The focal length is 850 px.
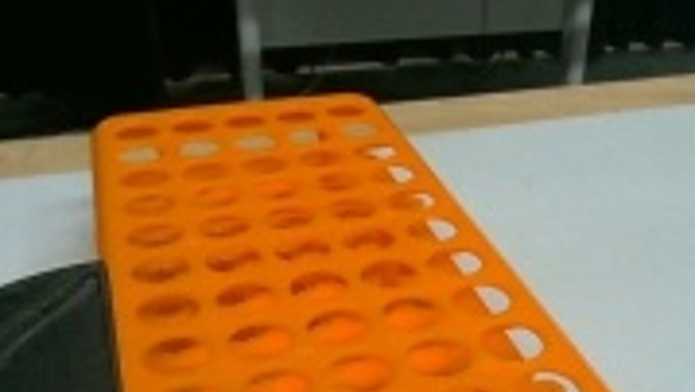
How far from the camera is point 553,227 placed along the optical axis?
39.2cm

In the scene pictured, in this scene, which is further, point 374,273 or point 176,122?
point 176,122

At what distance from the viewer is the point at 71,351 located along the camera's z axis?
0.270ft

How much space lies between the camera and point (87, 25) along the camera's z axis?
177.3 centimetres

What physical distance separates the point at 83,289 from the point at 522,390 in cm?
15.8

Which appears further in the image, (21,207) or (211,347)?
(21,207)

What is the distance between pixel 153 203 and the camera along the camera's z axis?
0.317 meters

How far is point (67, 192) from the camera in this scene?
426 millimetres

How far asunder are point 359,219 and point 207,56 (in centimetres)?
199.1

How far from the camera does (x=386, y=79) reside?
2.262 meters

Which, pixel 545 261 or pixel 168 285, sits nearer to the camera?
pixel 168 285

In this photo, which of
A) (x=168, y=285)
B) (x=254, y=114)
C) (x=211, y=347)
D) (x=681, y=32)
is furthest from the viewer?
(x=681, y=32)

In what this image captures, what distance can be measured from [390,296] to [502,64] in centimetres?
222.2

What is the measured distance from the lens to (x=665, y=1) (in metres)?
2.472

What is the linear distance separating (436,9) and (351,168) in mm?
1633

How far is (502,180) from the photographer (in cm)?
43.4

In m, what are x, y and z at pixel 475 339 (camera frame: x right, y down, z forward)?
(0.037, 0.041, 0.238)

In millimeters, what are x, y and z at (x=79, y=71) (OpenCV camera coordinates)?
(-545, -252, 1853)

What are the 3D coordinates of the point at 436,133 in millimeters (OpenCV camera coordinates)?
(52, -35, 487)

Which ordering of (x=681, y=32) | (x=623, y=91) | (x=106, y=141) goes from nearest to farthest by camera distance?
(x=106, y=141) < (x=623, y=91) < (x=681, y=32)

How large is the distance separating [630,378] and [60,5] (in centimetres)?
170.5

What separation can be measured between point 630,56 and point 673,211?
2.255 metres

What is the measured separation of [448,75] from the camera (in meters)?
2.322
